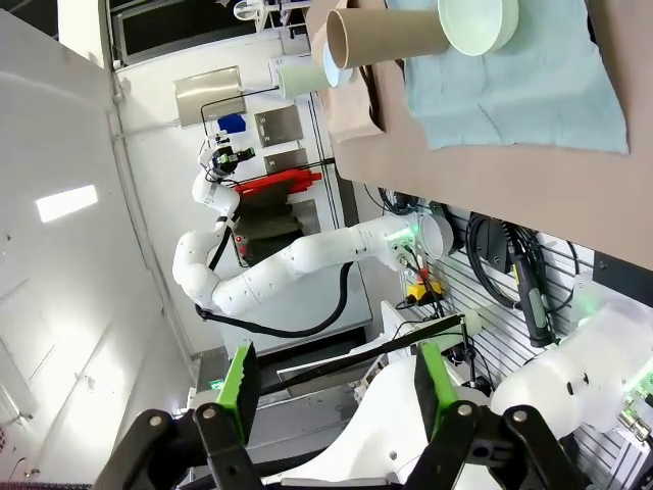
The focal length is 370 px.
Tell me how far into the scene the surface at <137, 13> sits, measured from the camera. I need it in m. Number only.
3.17

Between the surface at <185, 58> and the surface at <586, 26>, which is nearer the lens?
surface at <586, 26>

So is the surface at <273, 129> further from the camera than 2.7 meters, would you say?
Yes

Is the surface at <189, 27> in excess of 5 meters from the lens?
No

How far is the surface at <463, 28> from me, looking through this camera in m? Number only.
0.39

